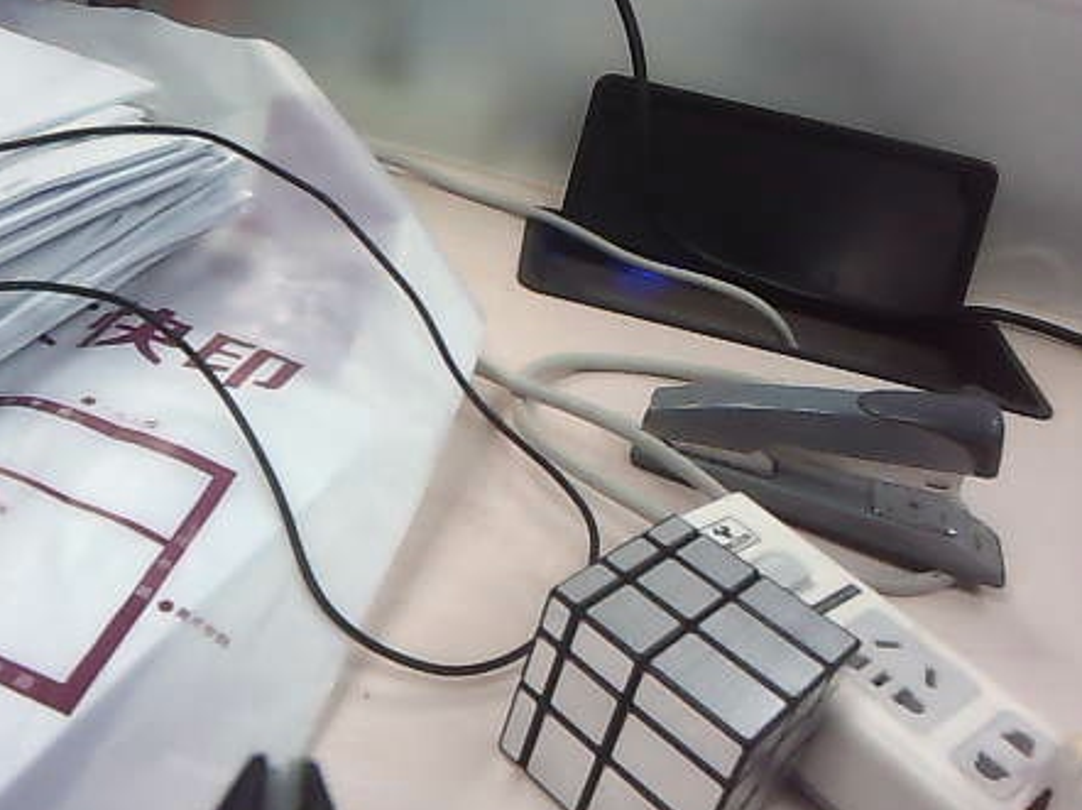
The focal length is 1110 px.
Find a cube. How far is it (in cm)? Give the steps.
Pixel: (676, 674)
Edges: (542, 620), (777, 780)
Size in pixels = sqrt((777 - 542)^2 + (780 - 620)^2) = 284 px
Real size: about 6.9 cm
Distance = focal length * real size / size in pixels = 1110 * 6.9 / 284 = 27.0 cm
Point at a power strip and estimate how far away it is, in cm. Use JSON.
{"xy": [926, 759], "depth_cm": 27.7}
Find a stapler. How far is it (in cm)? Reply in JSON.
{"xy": [855, 466], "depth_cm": 40.4}
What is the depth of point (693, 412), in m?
0.416
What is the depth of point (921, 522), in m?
0.401
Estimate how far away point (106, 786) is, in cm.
25.1
